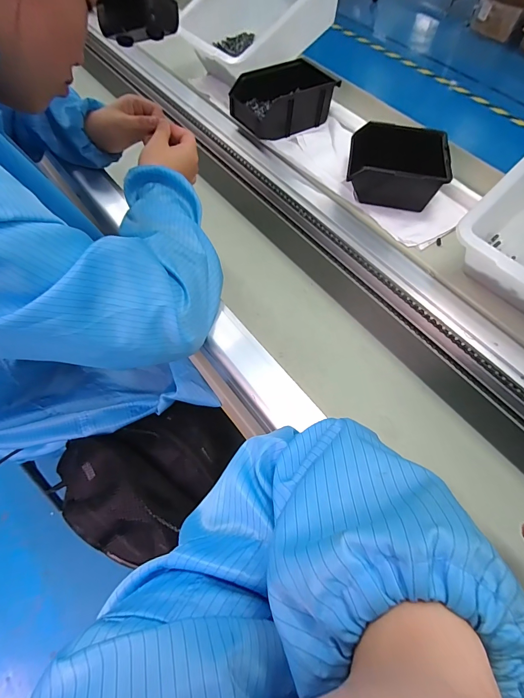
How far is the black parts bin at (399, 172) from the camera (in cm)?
51.6
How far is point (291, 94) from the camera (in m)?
0.567
